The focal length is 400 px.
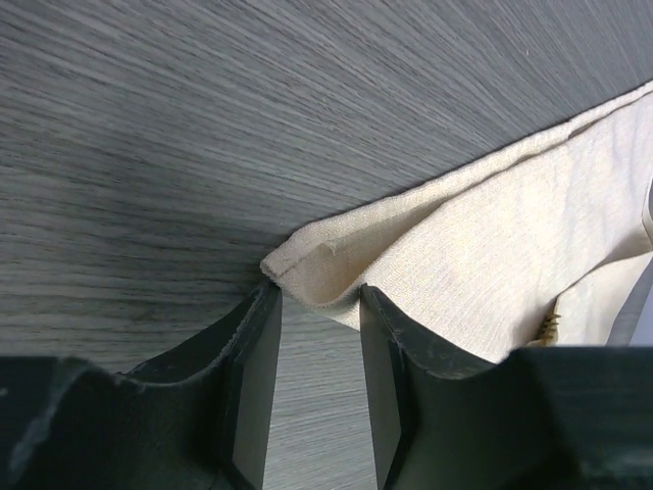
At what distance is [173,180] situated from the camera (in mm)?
120

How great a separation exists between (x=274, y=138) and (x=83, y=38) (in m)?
0.06

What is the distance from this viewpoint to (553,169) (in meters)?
0.28

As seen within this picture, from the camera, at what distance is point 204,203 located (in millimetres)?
128

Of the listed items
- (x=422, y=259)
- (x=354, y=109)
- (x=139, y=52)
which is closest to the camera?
(x=139, y=52)

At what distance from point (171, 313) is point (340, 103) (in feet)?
0.32

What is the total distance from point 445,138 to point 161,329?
0.15m

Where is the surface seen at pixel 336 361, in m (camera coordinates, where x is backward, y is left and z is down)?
(-0.189, -0.004, 0.054)

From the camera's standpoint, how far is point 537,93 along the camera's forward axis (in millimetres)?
243

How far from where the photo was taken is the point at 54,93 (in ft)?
0.32

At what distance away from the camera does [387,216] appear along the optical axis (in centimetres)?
18.4

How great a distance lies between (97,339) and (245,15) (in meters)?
0.11

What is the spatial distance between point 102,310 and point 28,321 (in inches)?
0.70

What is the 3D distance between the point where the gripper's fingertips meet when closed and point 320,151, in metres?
0.06

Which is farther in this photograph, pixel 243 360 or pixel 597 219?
pixel 597 219

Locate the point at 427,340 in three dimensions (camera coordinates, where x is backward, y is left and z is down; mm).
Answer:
(-92, -23, 21)

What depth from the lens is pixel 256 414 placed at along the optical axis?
10.1cm

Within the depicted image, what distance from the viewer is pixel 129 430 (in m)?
0.04

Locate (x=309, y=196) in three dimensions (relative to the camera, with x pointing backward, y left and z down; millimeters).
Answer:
(-154, 7, -19)

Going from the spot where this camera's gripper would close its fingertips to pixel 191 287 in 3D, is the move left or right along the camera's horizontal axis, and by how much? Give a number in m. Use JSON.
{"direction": "left", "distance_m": 0.042}

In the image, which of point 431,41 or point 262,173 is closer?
point 262,173

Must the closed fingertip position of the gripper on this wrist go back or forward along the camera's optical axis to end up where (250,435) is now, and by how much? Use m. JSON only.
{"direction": "back", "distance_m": 0.056}

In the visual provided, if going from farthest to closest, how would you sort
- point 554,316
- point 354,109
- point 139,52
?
point 554,316, point 354,109, point 139,52

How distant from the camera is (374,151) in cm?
17.0

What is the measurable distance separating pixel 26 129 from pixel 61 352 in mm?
61

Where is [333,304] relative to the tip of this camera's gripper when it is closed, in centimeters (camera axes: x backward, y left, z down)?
(-1.3, -0.6, 0.5)
